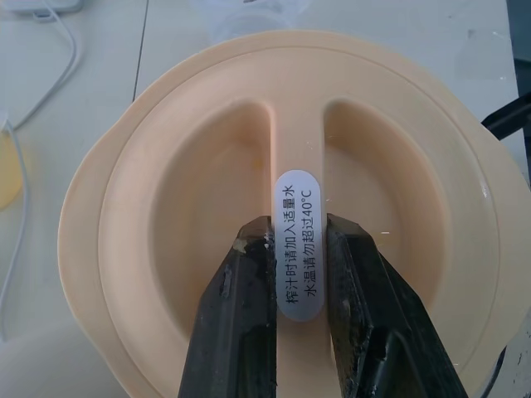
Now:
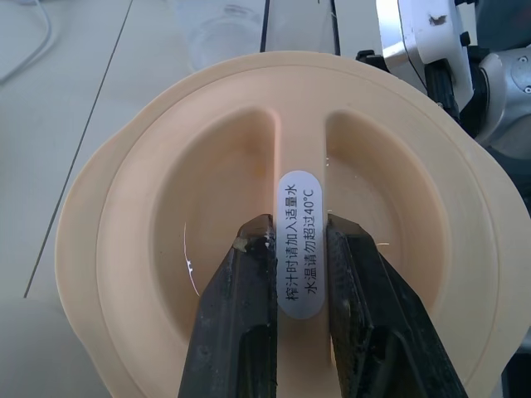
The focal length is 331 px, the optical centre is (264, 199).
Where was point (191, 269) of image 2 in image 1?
hidden
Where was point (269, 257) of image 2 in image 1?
on the gripper
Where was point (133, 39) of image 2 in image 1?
[157, 44]
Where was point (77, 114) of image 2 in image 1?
hidden
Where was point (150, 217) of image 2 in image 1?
moved
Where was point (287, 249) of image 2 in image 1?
moved
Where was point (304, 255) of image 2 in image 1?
moved
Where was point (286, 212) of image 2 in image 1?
moved
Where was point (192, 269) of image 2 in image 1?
hidden
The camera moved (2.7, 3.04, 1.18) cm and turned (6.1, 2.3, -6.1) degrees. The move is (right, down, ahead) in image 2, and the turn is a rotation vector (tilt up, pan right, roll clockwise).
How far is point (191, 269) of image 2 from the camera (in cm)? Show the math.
Match in image 1: hidden, so can't triangulate
Estimated depth ≈ 10.9 cm
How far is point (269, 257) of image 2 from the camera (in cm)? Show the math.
Match in image 1: it moves with the camera, so can't triangulate
Estimated depth ≈ 7.8 cm
